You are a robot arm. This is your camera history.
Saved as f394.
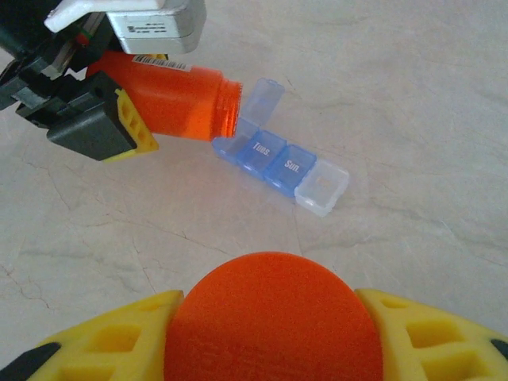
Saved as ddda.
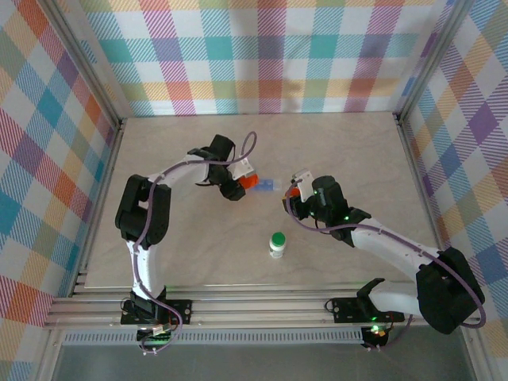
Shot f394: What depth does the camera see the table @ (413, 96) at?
299 mm

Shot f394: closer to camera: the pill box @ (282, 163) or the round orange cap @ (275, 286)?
the round orange cap

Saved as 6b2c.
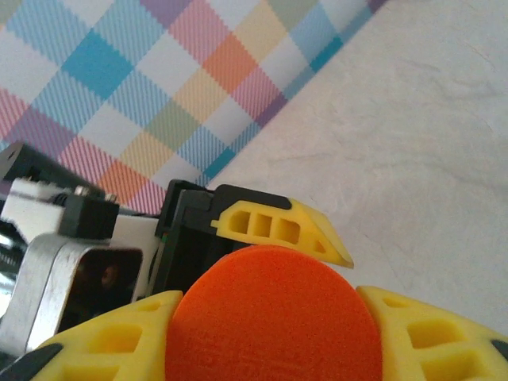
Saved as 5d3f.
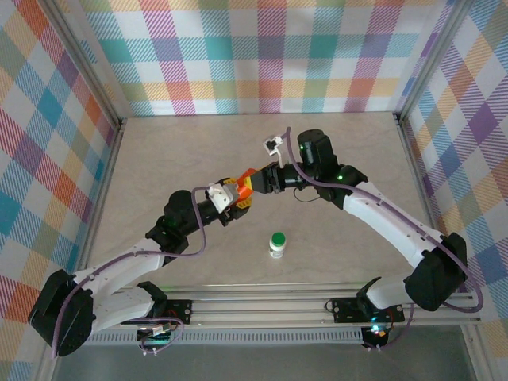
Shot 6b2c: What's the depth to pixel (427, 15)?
519 mm

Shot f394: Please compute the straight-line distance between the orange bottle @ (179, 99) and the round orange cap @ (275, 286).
165 mm

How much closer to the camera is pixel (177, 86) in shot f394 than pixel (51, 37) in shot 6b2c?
299 mm

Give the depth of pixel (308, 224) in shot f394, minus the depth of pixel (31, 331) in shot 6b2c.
144 mm

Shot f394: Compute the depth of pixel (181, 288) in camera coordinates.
230 mm

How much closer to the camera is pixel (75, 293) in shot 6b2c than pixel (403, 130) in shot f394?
176 mm

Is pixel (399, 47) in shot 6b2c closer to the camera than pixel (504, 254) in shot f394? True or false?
false

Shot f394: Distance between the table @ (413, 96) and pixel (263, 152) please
163 mm

